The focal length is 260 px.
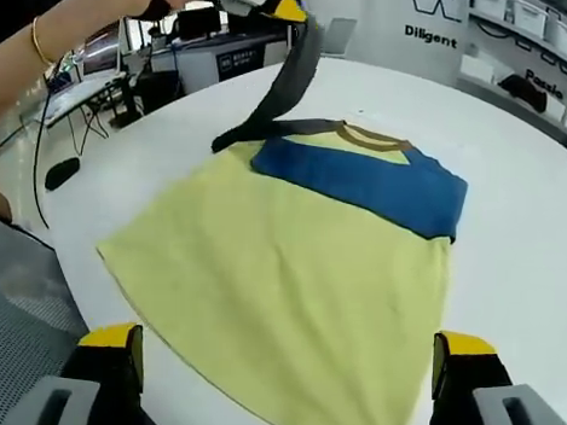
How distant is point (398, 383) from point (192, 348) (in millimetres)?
167

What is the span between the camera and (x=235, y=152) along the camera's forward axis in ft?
1.237

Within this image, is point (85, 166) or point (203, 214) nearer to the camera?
point (203, 214)

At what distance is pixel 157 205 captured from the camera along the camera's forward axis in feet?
1.002

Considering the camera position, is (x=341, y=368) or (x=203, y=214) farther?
(x=203, y=214)

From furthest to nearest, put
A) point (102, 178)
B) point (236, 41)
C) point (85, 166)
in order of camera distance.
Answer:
1. point (236, 41)
2. point (85, 166)
3. point (102, 178)

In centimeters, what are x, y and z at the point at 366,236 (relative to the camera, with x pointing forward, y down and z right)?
(25.6, 2.4, 8.7)

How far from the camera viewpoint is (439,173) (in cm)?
32.9

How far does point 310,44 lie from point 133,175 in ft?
1.091

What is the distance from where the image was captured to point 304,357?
0.568ft

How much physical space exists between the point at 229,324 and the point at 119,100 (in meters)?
4.408

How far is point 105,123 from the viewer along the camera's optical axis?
111.47 inches

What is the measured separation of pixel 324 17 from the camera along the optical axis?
189.9 cm

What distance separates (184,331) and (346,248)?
6.75 inches

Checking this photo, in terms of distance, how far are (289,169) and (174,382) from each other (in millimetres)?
283

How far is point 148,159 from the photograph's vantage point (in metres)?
0.399

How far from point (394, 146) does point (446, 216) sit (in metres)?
0.164

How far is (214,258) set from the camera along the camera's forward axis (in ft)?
0.800

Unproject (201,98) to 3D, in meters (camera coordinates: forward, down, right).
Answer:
(0.622, -0.313, -0.223)

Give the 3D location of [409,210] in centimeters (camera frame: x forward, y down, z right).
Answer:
(27.6, -0.3, 14.8)

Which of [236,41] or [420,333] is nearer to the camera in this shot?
[420,333]

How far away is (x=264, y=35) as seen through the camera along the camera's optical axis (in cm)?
205.8

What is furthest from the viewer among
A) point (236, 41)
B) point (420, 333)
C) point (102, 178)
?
point (236, 41)
